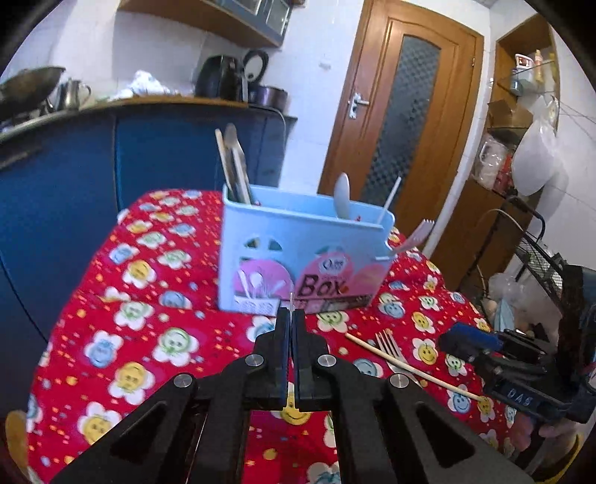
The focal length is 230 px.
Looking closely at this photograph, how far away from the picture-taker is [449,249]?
117.6 centimetres

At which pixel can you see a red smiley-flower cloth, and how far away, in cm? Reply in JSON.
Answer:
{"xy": [149, 335], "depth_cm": 16.9}

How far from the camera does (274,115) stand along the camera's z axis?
1.11m

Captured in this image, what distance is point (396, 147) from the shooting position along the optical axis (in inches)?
48.98

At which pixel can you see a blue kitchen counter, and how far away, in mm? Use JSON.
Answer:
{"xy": [149, 149], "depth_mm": 511}

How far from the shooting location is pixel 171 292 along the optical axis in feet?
0.75

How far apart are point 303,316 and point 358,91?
4.980 feet

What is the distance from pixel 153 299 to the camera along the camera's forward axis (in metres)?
0.22

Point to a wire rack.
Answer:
(536, 261)

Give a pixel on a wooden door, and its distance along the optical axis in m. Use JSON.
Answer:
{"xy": [402, 149], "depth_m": 1.234}

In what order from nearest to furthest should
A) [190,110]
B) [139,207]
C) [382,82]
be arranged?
[139,207] < [190,110] < [382,82]

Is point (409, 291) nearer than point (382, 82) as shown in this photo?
Yes

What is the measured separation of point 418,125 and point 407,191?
45.6 centimetres

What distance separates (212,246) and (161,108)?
19.96 inches

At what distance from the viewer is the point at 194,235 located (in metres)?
0.32

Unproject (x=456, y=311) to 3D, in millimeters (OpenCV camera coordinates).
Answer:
(255, 88, 285)

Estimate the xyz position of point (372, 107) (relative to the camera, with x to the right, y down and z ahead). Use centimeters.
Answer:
(49.3, -91.7, 115.4)

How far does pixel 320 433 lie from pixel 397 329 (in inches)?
6.05

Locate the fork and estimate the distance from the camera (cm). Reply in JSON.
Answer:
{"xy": [389, 346], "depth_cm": 21.4}

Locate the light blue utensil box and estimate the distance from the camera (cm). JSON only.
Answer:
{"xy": [298, 257], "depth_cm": 19.7}

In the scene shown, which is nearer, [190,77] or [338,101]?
[190,77]

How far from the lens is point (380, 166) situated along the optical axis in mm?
1336

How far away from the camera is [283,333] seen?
0.311 feet
